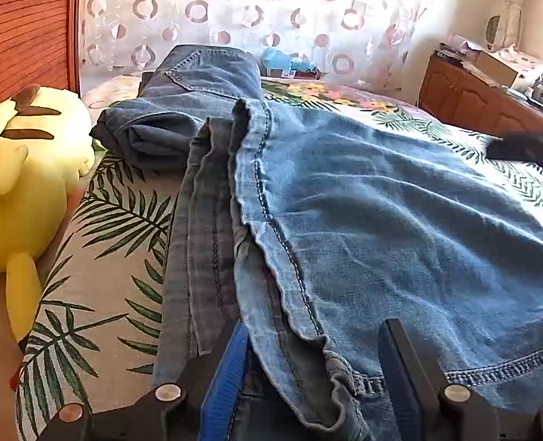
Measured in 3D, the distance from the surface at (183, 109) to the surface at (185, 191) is 11 cm.
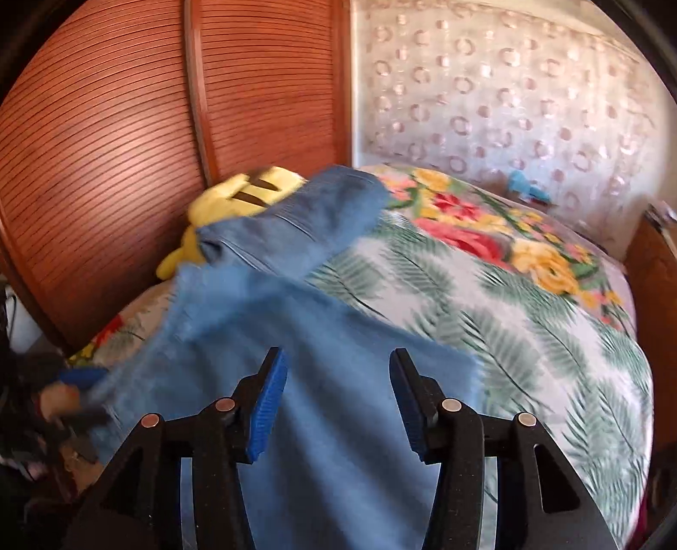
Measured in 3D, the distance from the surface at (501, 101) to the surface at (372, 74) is 93 cm.
